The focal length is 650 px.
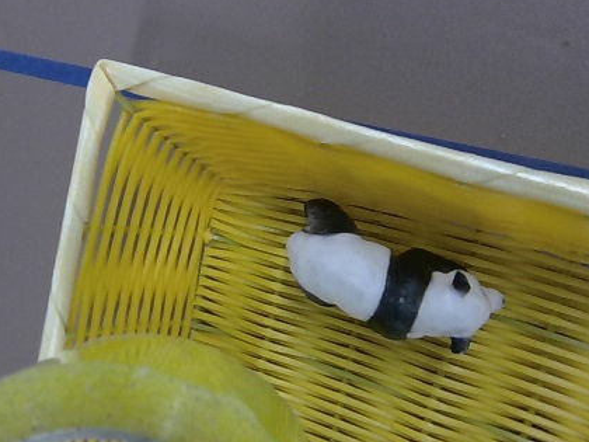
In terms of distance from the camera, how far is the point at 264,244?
296 mm

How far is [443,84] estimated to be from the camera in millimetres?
280

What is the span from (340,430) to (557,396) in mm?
91

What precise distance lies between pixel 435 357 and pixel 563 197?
4.03 inches

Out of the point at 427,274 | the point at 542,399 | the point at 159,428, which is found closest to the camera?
the point at 159,428

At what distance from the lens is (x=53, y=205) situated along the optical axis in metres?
0.328

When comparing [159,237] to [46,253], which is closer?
[159,237]

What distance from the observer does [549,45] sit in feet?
0.888

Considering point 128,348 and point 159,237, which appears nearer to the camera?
point 128,348

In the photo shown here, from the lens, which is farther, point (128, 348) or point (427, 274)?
point (427, 274)

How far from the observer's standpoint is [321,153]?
0.779 ft

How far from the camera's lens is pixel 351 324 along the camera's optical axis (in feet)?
0.947

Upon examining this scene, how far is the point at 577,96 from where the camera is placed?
269mm

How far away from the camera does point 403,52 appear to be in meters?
0.284

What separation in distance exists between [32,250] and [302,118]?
184 mm

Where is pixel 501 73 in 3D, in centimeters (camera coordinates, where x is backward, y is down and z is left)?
(-27.5, -6.0, -8.5)

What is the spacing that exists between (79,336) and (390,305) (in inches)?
5.01

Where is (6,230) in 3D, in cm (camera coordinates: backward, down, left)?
(-33.7, 0.5, 15.5)

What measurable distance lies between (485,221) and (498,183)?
0.147ft

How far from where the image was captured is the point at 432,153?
21.4 cm

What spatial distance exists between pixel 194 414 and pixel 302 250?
0.141m

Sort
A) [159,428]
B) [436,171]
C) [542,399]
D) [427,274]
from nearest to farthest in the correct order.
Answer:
1. [159,428]
2. [436,171]
3. [427,274]
4. [542,399]

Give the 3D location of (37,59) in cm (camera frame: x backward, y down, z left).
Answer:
(-32.7, -8.3, 13.3)
